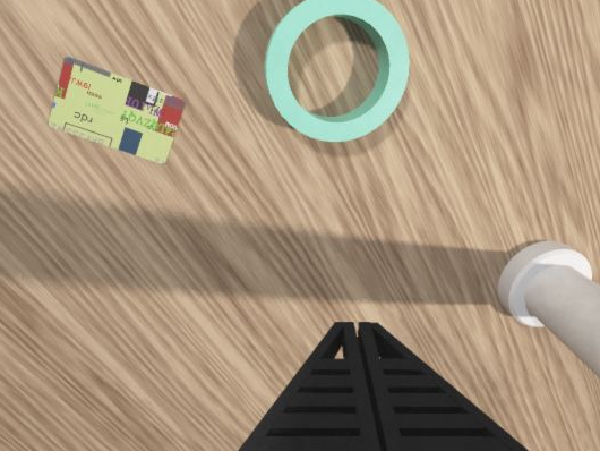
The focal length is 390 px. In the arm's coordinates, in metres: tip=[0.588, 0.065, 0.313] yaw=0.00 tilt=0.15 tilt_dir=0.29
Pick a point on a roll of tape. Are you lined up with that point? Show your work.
Roll of tape: at (387, 68)
Going straight down, the gripper lands at: (271, 120)
Error right in the picture ≈ 0.086 m
Error up in the picture ≈ 0.041 m
Picture right, in the arm's axes = (cos(yaw), sin(yaw)) = (cos(0.00), sin(0.00)) = (1.000, 0.000)
Picture up, in the arm's axes = (-sin(yaw), cos(yaw)) = (0.000, 1.000)
Move = error right × picture right + error up × picture up = 0.086 × (1.000, 0.000) + 0.041 × (0.000, 1.000) = (0.086, 0.041) m
Goal = tip + move = (0.588, 0.065) + (0.086, 0.041) = (0.674, 0.106) m
Distance to move = √(0.086² + 0.041²) = 0.095 m
Lined up (within 0.02 m)? 0.095 ≥ 0.02, so no
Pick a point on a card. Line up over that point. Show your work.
Card: at (114, 111)
Going straight down, the gripper lands at: (271, 120)
Error right in the picture ≈ -0.116 m
Error up in the picture ≈ 0.008 m
Picture right, in the arm's axes = (cos(yaw), sin(yaw)) = (cos(0.00), sin(0.00)) = (1.000, 0.000)
Picture up, in the arm's axes = (-sin(yaw), cos(yaw)) = (0.000, 1.000)
Move = error right × picture right + error up × picture up = -0.116 × (1.000, 0.000) + 0.008 × (0.000, 1.000) = (-0.116, 0.008) m
Goal = tip + move = (0.588, 0.065) + (-0.116, 0.008) = (0.472, 0.073) m
Distance to move = √((-0.116)² + 0.008²) = 0.116 m
Already lined up (within 0.02 m)? 0.116 ≥ 0.02, so no
